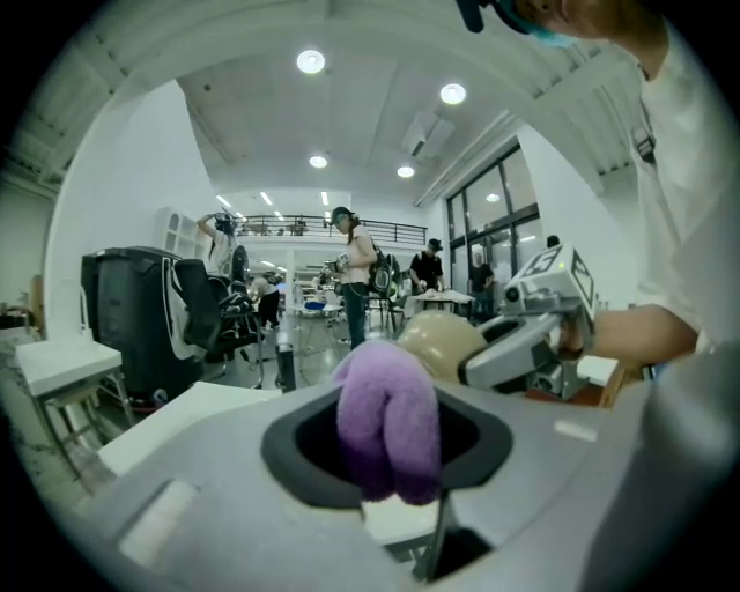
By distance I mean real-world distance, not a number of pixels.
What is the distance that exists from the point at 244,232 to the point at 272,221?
1164 millimetres

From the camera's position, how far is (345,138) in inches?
169.53

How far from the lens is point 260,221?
5.481 metres

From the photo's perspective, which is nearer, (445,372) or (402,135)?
(445,372)

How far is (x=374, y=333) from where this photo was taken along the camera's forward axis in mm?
3378

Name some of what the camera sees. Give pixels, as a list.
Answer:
- purple cloth (389, 411)

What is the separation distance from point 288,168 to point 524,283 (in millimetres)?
7353

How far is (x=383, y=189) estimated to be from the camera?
6.113 meters

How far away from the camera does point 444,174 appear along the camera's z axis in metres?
4.680

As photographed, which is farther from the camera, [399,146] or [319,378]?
[399,146]

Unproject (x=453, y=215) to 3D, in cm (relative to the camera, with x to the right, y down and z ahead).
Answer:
(268.5, -279.5, 566.8)

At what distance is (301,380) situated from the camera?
1.431 m

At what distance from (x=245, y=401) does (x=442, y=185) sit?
6.853m

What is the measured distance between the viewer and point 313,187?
18.630 ft

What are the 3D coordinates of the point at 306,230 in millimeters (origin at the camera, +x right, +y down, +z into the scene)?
(-2675, -2365, 6065)

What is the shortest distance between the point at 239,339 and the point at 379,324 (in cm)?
341.2

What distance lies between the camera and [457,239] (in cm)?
551.5

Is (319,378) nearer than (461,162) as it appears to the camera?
Yes
